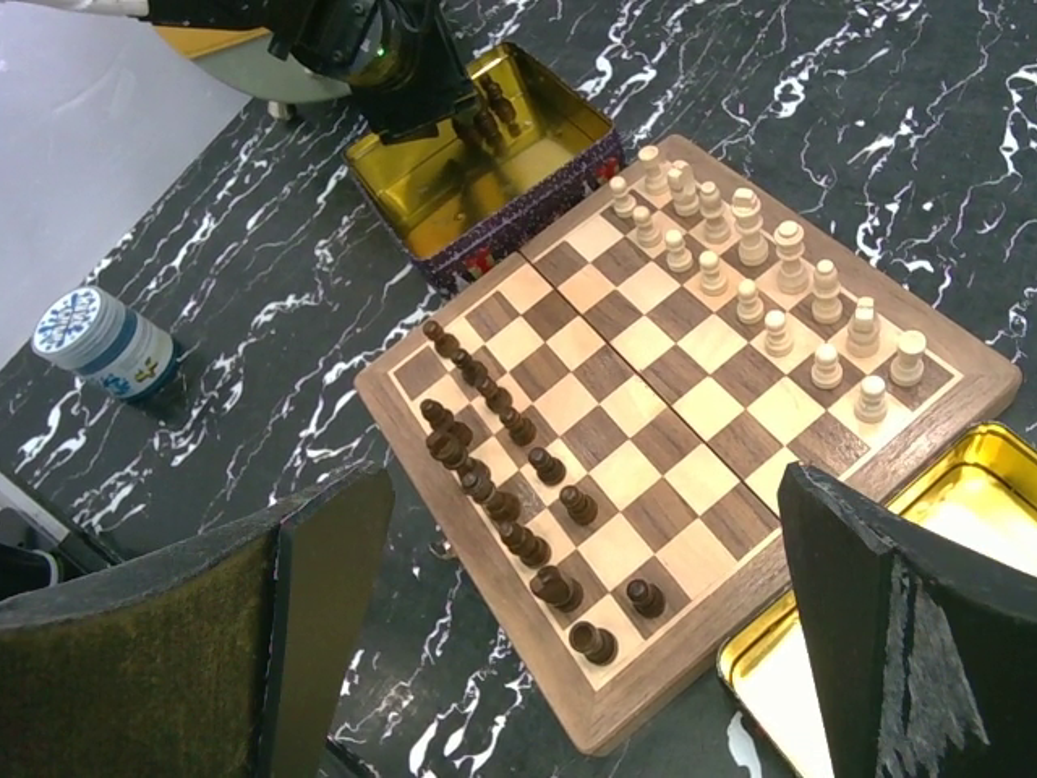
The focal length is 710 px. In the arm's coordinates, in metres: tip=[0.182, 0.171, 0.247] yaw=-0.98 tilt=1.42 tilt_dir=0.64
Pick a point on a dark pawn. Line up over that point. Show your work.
Dark pawn: pixel (588, 639)
Spot straight below the gripper: (734, 661)
Gap right in the picture: about -0.061 m
Gap up in the picture: about 0.007 m
Picture right, in the arm's axes = (cos(yaw), sin(yaw)) = (cos(-0.98), sin(-0.98)) = (0.557, -0.830)
Picture up, in the arm's axes = (-sin(yaw), cos(yaw)) = (0.830, 0.557)
Move = gap right * picture right + gap up * picture up = -0.061 * (0.557, -0.830) + 0.007 * (0.830, 0.557) = (-0.028, 0.055) m
New position = tip + move = (0.182, 0.171) + (-0.028, 0.055) = (0.154, 0.226) m
Length of the move = sqrt((-0.028)^2 + 0.055^2) = 0.062 m
Lined up already (within 0.02 m)? 0.062 >= 0.02, so no
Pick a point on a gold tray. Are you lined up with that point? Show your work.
Gold tray: pixel (990, 495)
Spot straight below the gripper: (734, 661)
Gap right in the picture: about 0.131 m
Gap up in the picture: about 0.071 m
Picture right, in the arm's axes = (cos(yaw), sin(yaw)) = (cos(-0.98), sin(-0.98)) = (0.557, -0.830)
Picture up, in the arm's axes = (-sin(yaw), cos(yaw)) = (0.830, 0.557)
Move = gap right * picture right + gap up * picture up = 0.131 * (0.557, -0.830) + 0.071 * (0.830, 0.557) = (0.132, -0.069) m
New position = tip + move = (0.182, 0.171) + (0.132, -0.069) = (0.314, 0.102) m
Length of the move = sqrt(0.132^2 + (-0.069)^2) = 0.149 m
Lined up (within 0.02 m)? 0.149 >= 0.02, so no
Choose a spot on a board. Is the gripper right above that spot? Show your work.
Board: pixel (660, 401)
Spot straight below the gripper: (734, 661)
Gap right in the picture: about -0.028 m
Gap up in the picture: about 0.140 m
Picture right, in the arm's axes = (cos(yaw), sin(yaw)) = (cos(-0.98), sin(-0.98)) = (0.557, -0.830)
Picture up, in the arm's axes = (-sin(yaw), cos(yaw)) = (0.830, 0.557)
Move = gap right * picture right + gap up * picture up = -0.028 * (0.557, -0.830) + 0.140 * (0.830, 0.557) = (0.101, 0.101) m
New position = tip + move = (0.182, 0.171) + (0.101, 0.101) = (0.283, 0.272) m
Length of the move = sqrt(0.101^2 + 0.101^2) = 0.143 m
Lined up (within 0.02 m)? 0.143 >= 0.02, so no
